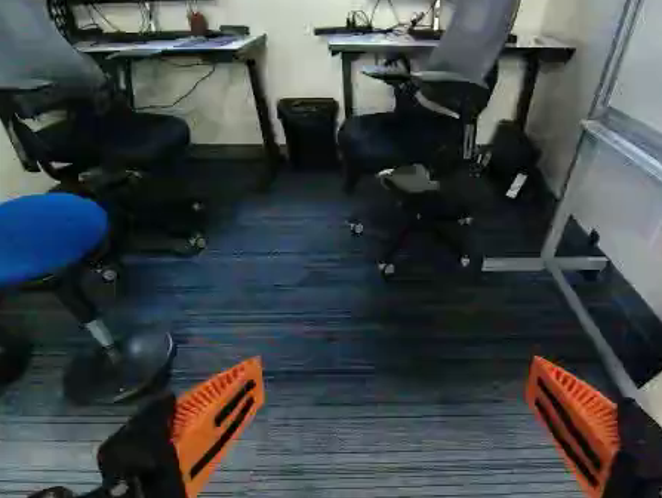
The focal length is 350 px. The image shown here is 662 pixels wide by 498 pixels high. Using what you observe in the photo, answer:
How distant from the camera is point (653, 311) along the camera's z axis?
1076mm

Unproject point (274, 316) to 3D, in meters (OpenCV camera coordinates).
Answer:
(-0.214, 0.267, 1.403)

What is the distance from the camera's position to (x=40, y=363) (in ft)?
4.334

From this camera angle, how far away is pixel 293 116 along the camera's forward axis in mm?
2370

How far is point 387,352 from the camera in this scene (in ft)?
3.940

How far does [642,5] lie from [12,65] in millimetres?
2043

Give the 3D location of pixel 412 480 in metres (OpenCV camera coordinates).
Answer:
(0.209, 0.610, 0.844)

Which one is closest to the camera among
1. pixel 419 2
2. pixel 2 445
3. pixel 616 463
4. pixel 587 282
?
pixel 616 463

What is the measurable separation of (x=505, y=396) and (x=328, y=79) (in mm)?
2181

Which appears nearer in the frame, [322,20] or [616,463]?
[616,463]

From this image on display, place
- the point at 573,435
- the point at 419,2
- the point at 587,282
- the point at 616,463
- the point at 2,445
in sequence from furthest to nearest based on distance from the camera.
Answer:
the point at 419,2, the point at 587,282, the point at 2,445, the point at 573,435, the point at 616,463

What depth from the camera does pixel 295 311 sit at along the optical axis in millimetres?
1412

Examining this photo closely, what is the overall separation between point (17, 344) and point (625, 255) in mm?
2298

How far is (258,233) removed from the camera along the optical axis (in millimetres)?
1920

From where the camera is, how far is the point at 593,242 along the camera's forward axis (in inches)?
57.93

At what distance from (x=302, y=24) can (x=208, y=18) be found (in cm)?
55.2

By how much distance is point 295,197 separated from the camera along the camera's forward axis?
7.246 ft

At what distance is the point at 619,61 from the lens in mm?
950

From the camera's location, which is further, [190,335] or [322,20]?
[322,20]

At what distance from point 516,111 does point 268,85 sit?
5.447ft

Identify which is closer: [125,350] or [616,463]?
[616,463]

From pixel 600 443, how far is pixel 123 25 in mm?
2993

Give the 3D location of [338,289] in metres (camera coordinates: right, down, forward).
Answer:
(0.034, 0.176, 1.497)
